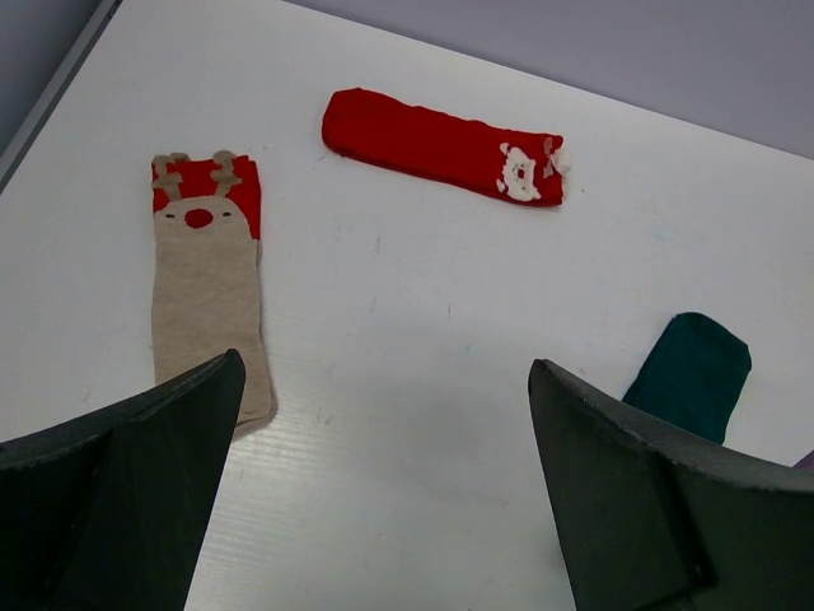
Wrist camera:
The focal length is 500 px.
Input: Give the true size of the red sock at pixel [513, 166] along its longest axis. (in cm)
Output: ~23.6 centimeters
Input: distance from the green sock at pixel [691, 378] to the beige reindeer sock at pixel [205, 200]? (in cm)
Output: ~44.6 centimeters
Input: How far into the scene is the green sock at pixel [691, 378], counting from the camera? (in cm)
Output: ~44.0 centimeters
